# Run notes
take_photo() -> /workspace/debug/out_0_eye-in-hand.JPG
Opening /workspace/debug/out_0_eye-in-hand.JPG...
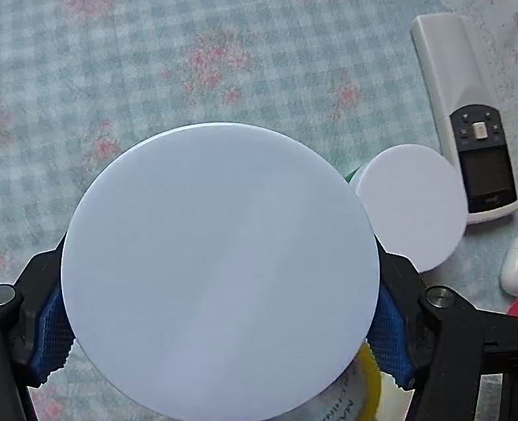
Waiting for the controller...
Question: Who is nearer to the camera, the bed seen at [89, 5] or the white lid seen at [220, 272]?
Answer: That's the white lid.

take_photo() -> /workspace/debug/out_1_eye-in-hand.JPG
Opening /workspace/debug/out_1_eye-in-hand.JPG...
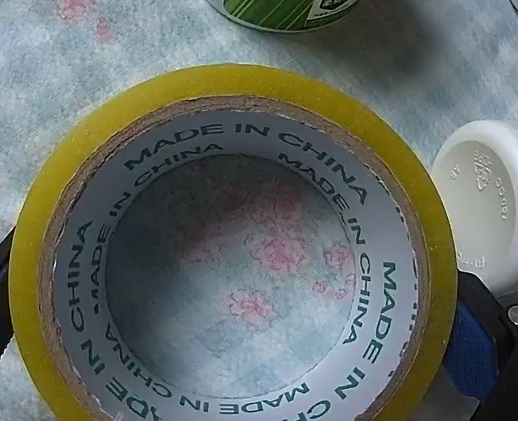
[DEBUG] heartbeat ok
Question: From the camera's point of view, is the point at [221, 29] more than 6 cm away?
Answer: yes

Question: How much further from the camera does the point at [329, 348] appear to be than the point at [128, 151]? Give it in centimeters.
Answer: 3.4 cm more distance.

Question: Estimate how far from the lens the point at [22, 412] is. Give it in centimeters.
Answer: About 10.2 cm from the camera.

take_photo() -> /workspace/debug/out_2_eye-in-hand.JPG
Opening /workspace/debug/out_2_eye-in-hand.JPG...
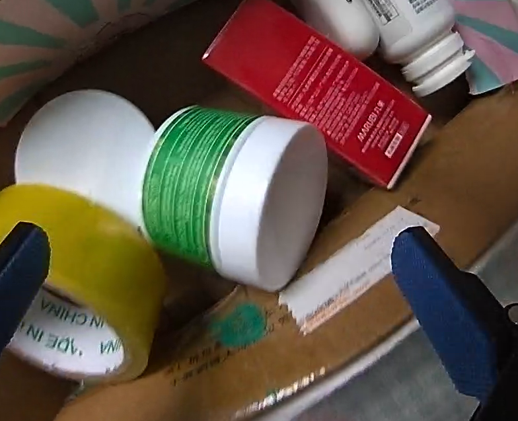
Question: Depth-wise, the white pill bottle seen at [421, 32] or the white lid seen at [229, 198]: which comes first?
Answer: The white lid, by the look of it.

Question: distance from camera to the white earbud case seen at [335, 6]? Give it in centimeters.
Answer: I'd say 16.7 cm.

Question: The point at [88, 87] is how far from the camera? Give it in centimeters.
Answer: About 19.3 cm.

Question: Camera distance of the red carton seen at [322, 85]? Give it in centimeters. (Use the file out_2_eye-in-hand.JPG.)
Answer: It's about 17.1 cm away.

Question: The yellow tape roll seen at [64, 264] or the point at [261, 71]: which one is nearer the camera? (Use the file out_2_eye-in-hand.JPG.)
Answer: The yellow tape roll seen at [64, 264] is in front.

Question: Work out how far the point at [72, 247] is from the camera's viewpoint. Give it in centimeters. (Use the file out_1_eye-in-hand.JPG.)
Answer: 8.3 cm, roughly.

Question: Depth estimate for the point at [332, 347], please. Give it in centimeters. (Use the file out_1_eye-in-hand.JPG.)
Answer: It's roughly 11.6 cm from the lens.

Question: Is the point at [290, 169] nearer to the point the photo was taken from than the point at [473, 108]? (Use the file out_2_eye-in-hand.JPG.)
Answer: yes

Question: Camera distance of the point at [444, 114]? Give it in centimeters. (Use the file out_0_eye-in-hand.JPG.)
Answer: Looks like 25.3 cm.

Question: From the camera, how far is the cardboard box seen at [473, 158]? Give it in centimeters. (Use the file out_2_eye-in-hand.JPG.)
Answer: 16.7 cm, roughly.

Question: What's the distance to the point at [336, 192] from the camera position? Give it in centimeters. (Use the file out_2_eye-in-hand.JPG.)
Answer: Somewhere near 21.2 cm.

